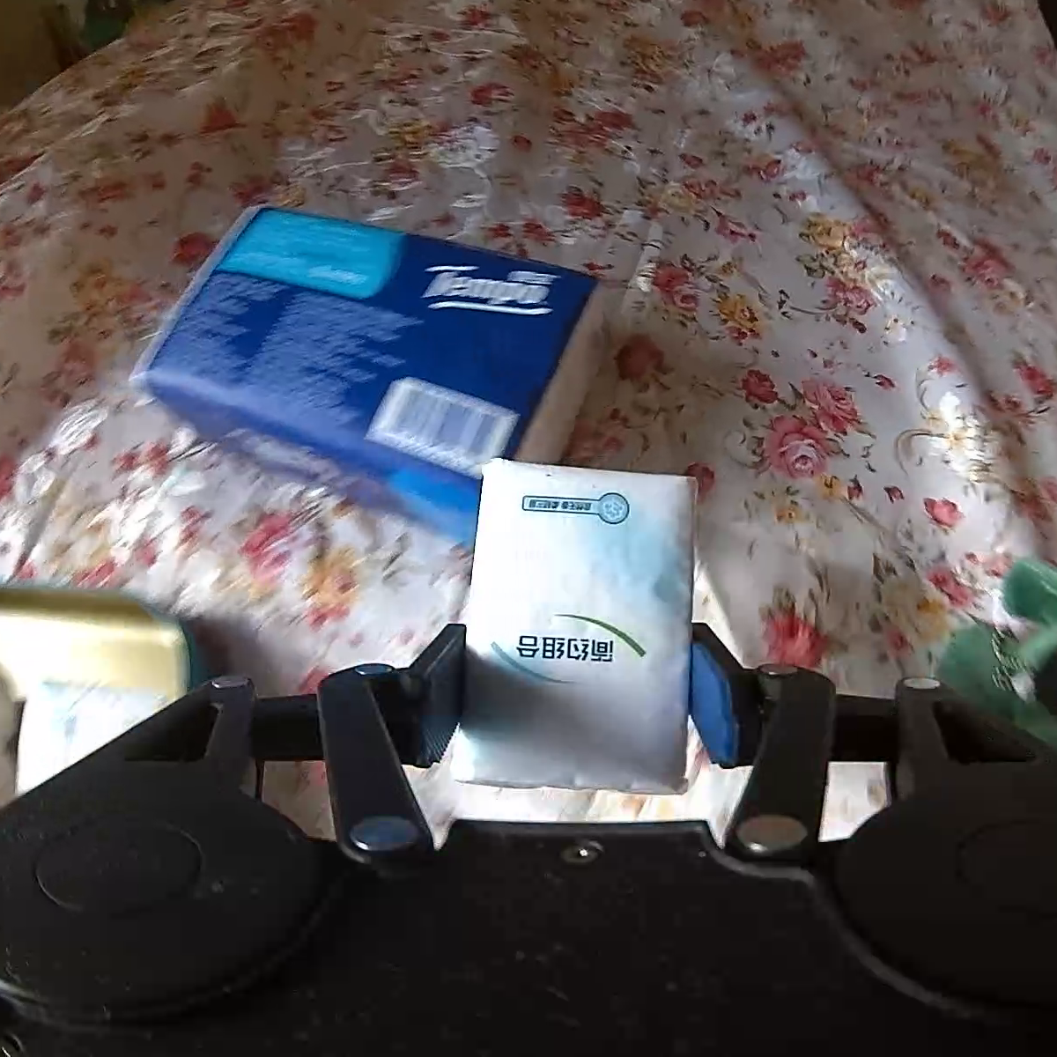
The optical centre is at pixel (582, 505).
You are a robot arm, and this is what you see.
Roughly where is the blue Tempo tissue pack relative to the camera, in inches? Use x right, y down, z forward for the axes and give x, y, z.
(-2.5, -1.5, 7.7)
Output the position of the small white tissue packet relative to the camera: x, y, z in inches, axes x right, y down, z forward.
(0.0, 1.2, 5.3)
